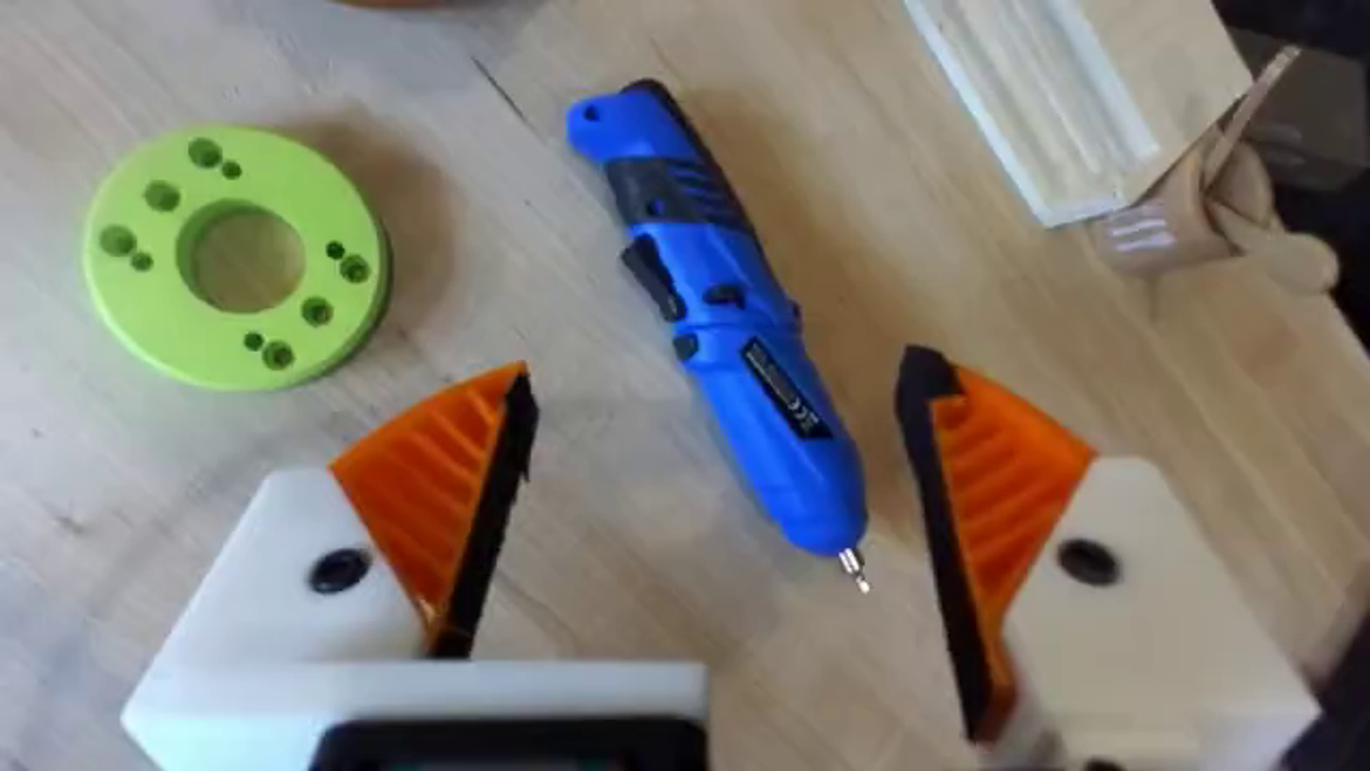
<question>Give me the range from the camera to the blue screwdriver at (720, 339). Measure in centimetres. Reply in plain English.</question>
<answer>The z-distance from the camera to the blue screwdriver at (720, 339) is 30.0 cm.</answer>
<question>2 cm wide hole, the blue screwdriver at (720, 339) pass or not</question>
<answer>Nope.</answer>
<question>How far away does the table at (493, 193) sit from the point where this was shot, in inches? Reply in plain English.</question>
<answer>Looking through the camera, the table at (493, 193) is about 12.2 in away.</answer>
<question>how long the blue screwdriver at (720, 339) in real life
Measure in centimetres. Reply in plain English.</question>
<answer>Measured end to end, the blue screwdriver at (720, 339) is approximately 20.3 cm.</answer>
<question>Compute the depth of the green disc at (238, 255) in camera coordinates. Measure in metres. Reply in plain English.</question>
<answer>The green disc at (238, 255) is at a depth of 0.272 m.</answer>
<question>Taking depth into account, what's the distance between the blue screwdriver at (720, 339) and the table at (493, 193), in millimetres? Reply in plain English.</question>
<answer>The blue screwdriver at (720, 339) and the table at (493, 193) are 107 mm apart.</answer>
